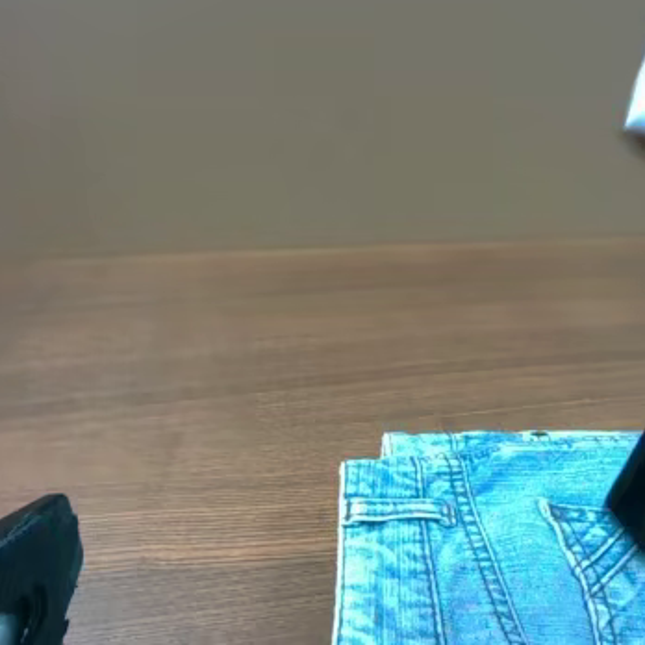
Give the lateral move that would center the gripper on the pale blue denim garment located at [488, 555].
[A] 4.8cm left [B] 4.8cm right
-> B
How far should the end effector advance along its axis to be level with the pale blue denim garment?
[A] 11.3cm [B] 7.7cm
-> A
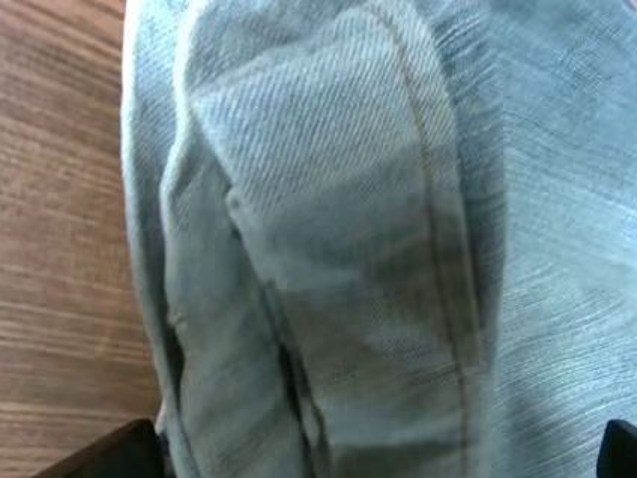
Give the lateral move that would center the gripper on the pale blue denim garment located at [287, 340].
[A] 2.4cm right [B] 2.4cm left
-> B
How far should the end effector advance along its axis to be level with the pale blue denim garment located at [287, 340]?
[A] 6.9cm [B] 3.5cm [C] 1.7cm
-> B
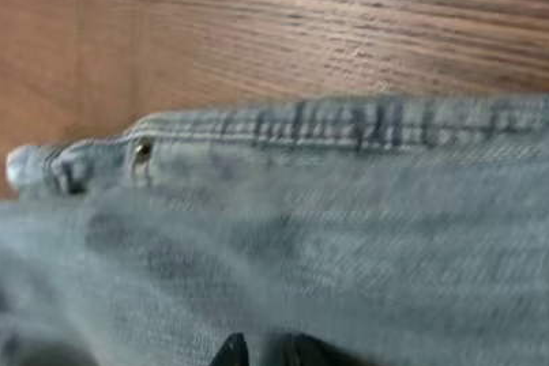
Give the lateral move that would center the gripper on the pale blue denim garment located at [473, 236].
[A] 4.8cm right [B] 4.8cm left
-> A
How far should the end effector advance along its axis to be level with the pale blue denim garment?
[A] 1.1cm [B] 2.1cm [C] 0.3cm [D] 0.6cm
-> B
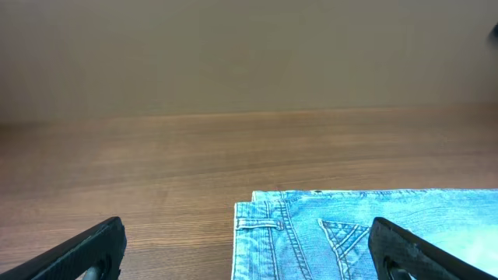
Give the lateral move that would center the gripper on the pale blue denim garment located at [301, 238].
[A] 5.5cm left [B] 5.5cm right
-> B
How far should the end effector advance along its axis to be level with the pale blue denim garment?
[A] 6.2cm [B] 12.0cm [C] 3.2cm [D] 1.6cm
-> B
